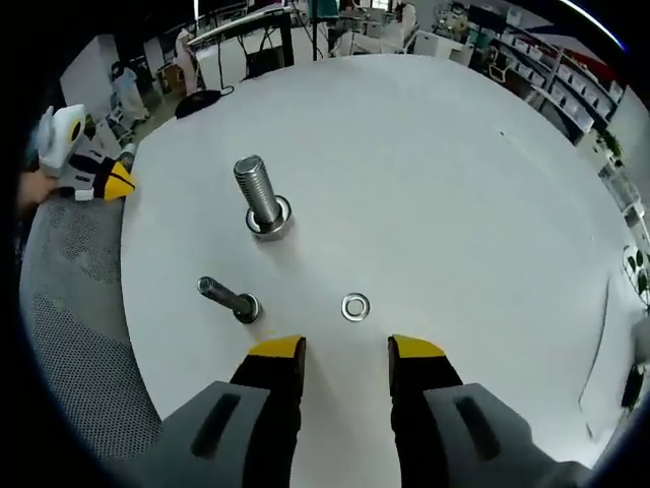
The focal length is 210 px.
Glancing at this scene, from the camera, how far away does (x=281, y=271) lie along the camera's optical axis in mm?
154

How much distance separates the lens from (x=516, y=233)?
0.553 ft

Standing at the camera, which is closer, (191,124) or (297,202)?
(297,202)

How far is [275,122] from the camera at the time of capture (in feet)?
0.833

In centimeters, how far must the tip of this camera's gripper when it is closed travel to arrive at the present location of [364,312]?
1.6

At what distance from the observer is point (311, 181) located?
0.196m

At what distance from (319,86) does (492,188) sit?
1.083 feet

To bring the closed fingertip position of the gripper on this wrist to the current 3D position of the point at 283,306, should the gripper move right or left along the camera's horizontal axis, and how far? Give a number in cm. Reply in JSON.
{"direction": "left", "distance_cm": 4.8}

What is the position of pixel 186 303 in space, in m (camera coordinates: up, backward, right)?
(-0.049, -0.139, -0.123)

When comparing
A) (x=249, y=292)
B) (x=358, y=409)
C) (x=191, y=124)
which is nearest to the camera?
(x=358, y=409)

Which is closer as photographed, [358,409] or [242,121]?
[358,409]

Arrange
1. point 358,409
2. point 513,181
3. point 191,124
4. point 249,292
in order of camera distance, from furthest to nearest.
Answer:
point 191,124
point 513,181
point 249,292
point 358,409

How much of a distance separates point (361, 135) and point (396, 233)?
0.138m

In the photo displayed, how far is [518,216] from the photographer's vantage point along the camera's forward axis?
0.179 metres

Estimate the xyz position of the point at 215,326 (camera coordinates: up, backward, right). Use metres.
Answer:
(-0.061, -0.132, -0.089)

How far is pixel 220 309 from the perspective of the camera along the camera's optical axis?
0.139 metres

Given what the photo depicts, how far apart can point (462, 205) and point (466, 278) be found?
7.6 centimetres

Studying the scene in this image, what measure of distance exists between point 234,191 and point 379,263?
0.505 ft

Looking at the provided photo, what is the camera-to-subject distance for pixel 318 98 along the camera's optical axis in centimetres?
29.0

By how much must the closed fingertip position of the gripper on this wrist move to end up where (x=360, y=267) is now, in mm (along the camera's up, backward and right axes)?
(38, -27, 6)

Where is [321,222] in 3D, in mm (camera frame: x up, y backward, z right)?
(18, -174, -12)

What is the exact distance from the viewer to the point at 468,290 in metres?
0.144

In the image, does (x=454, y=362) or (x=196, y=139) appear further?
(x=196, y=139)

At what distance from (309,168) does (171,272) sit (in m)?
0.168

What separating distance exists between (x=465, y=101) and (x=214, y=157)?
19.07 inches

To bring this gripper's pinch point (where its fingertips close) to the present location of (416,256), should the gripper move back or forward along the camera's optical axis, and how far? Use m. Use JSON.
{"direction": "forward", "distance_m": 0.031}

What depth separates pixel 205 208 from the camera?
7.25 inches
